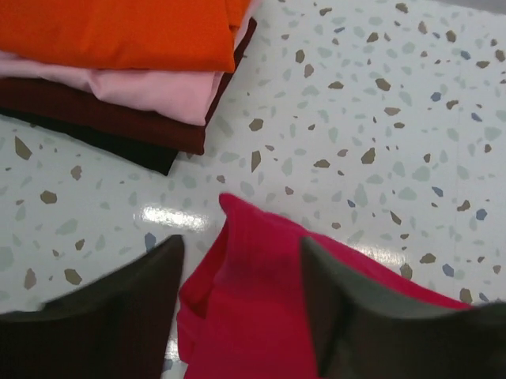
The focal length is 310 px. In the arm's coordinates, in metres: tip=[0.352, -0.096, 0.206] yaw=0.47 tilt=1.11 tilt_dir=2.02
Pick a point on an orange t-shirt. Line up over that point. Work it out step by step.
Orange t-shirt: at (156, 35)
Going straight down, the gripper lands at: (240, 259)
Gap right in the image ≈ -0.077 m
Gap up in the image ≈ 0.193 m
Image right, in the arm's axes = (cos(yaw), sin(yaw)) = (cos(0.47), sin(0.47)) = (0.892, 0.453)
Image up, in the arm's axes = (-sin(yaw), cos(yaw)) = (-0.453, 0.892)
Move = gap right × image right + gap up × image up = -0.077 × (0.892, 0.453) + 0.193 × (-0.453, 0.892) = (-0.156, 0.137) m
New position = tip + move = (0.352, -0.096) + (-0.156, 0.137) = (0.196, 0.041) m
Length of the move = √((-0.156)² + 0.137²) = 0.208 m
Lined up before moving (within 0.02 m)? 0.208 ≥ 0.02, so no
